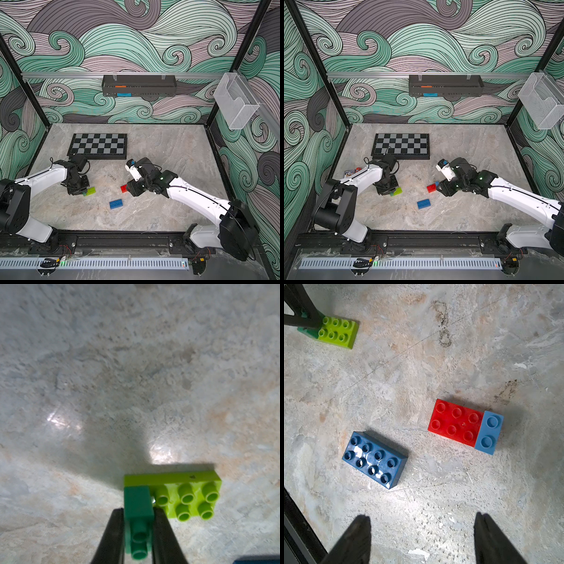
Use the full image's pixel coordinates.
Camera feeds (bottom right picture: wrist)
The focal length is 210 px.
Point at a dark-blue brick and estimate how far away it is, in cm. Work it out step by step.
Position in the image: (374, 460)
Edges: (347, 443), (400, 475)
Apparent size = √((400 - 347)² + (475 - 443)²) = 62 px
Actual size ≈ 6.4 cm
Distance from the camera = focal length × actual size / apparent size = 210 × 6.4 / 62 = 21.7 cm
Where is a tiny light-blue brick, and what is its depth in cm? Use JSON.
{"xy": [489, 432], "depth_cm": 17.0}
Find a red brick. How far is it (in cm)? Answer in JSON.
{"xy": [455, 421], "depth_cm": 19.7}
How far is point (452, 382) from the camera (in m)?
0.219
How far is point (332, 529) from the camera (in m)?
0.238
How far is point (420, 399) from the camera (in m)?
0.227
